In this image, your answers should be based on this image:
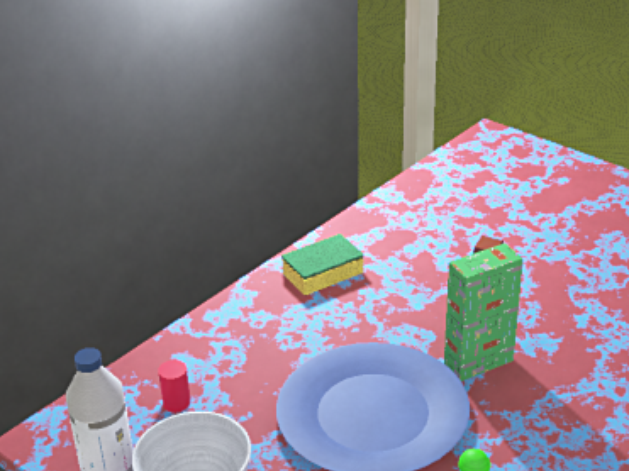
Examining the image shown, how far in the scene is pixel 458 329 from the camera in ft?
4.772

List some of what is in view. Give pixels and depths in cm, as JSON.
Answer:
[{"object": "plate", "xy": [373, 409], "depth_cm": 145.2}, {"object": "cylinder", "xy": [175, 385], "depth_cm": 144.1}, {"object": "bottle", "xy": [99, 422], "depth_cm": 130.0}, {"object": "sponge", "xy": [322, 263], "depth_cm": 167.9}]

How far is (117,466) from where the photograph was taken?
1349mm

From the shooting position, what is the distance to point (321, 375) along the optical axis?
150.3 centimetres

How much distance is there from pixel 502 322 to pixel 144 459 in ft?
1.672

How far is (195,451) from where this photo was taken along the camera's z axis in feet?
4.548

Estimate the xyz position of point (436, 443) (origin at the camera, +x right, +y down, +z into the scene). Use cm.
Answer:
(15.8, 26.9, 138.4)

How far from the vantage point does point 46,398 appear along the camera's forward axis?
1977mm

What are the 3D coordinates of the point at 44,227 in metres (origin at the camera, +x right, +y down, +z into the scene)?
(-0.447, -0.013, 1.827)

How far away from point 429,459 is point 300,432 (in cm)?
17.4

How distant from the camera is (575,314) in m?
1.612

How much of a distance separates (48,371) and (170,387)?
1.925 ft

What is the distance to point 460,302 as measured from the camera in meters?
1.428

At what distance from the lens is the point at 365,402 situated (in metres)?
1.464

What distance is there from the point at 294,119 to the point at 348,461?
101.8cm
